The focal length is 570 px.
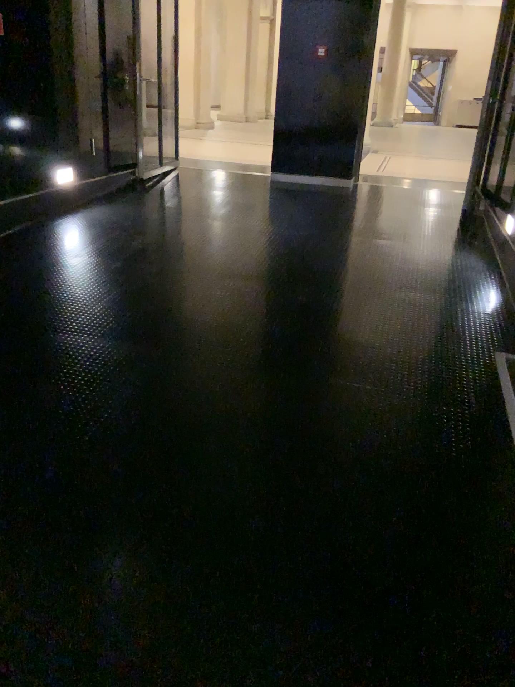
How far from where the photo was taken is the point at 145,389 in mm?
2721

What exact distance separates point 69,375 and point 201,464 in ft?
3.13

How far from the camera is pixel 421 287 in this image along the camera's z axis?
403 centimetres

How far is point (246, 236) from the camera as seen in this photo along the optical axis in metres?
5.00

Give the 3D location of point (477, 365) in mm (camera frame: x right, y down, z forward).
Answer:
(1186, 156, 3062)

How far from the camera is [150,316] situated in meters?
3.46

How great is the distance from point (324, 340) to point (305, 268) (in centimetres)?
115

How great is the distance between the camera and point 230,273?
13.7ft

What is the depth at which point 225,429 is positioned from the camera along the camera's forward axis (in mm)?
2480

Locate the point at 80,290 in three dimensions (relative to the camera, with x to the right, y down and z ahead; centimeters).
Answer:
(-118, -31, 383)

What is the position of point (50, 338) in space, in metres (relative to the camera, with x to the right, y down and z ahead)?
(-1.13, 0.01, 3.15)

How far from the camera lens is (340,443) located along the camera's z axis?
2.43 metres

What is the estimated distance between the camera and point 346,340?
10.8 feet

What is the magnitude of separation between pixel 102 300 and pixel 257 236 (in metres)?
1.78

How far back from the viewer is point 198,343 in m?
3.17
